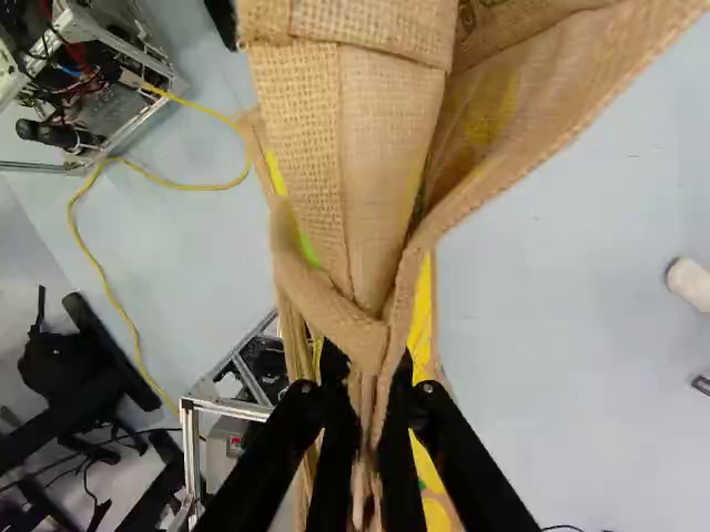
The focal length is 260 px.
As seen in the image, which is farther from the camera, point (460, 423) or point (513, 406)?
point (513, 406)

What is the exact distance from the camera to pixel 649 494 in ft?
3.848

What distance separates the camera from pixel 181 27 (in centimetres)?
80.1

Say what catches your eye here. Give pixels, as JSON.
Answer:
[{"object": "bag", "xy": [355, 144]}]

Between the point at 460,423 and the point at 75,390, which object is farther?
the point at 75,390

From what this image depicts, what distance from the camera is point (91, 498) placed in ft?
4.610

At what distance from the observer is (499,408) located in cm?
109.7

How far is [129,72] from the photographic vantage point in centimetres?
57.0

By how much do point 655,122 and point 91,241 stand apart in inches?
79.91

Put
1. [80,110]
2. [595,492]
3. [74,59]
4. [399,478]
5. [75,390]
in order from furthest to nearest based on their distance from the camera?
[595,492] → [75,390] → [80,110] → [74,59] → [399,478]

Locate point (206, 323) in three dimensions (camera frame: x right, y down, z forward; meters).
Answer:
(-0.643, 0.189, 1.078)

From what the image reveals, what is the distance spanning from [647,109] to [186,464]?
155.1 centimetres

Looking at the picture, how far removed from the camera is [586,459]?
3.730 feet

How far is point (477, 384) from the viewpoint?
1074mm

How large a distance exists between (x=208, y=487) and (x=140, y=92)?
1048 millimetres

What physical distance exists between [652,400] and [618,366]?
0.814ft

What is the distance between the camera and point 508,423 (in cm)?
111.3

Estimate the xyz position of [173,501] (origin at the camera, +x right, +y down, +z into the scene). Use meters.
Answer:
(-0.960, 1.132, 1.293)
